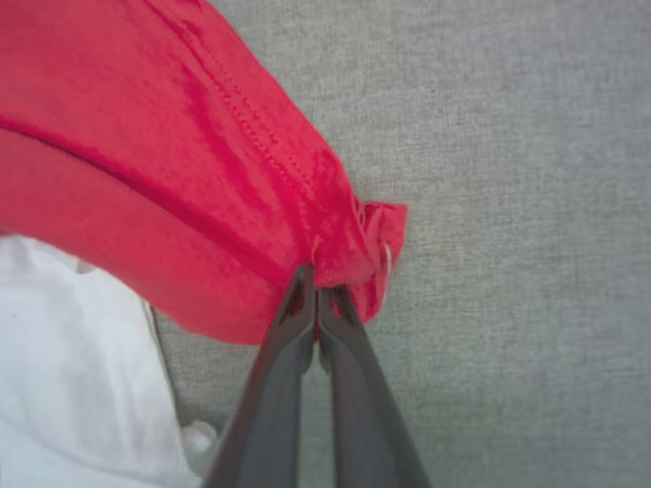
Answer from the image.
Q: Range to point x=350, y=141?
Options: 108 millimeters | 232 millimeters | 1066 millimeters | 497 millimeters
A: 108 millimeters
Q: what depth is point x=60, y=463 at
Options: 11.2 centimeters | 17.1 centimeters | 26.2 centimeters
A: 11.2 centimeters
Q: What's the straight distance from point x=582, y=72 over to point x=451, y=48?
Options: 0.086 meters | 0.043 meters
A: 0.043 meters
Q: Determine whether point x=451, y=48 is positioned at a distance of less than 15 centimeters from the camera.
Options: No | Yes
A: Yes
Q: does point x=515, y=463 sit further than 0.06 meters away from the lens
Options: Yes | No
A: Yes
